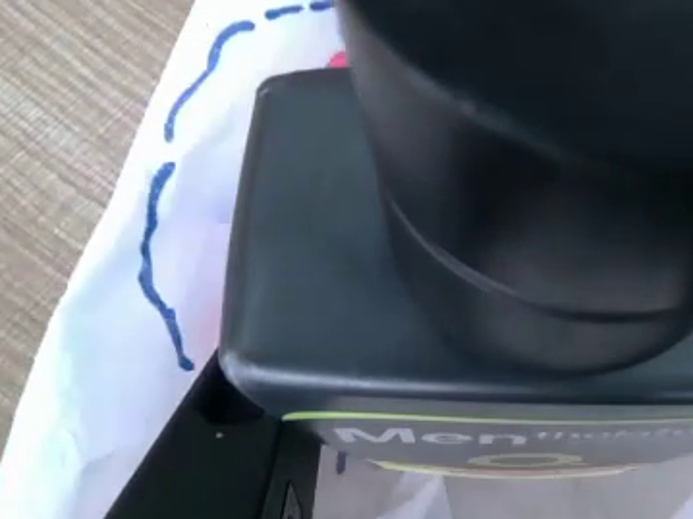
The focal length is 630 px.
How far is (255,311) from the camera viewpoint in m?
0.075

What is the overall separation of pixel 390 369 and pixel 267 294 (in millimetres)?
17

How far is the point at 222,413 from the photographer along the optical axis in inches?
3.50

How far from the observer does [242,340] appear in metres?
0.074

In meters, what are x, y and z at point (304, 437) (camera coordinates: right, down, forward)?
(-0.006, 0.025, 0.092)

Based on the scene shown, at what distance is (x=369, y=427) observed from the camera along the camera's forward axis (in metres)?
0.085

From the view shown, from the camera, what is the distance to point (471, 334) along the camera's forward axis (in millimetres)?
64

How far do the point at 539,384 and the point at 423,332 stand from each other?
0.047 ft

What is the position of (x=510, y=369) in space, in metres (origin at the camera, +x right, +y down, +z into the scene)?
(0.018, 0.012, 0.069)

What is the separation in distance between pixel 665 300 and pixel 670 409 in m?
0.028

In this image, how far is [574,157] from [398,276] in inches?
1.56

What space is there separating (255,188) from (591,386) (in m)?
0.047

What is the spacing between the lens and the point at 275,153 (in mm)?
82

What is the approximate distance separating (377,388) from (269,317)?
15 millimetres

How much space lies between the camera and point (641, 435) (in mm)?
82

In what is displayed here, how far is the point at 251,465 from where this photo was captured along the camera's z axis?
8.0 centimetres

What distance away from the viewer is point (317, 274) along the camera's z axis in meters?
0.076

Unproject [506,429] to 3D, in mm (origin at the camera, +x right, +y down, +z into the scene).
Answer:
(21, 23, 82)
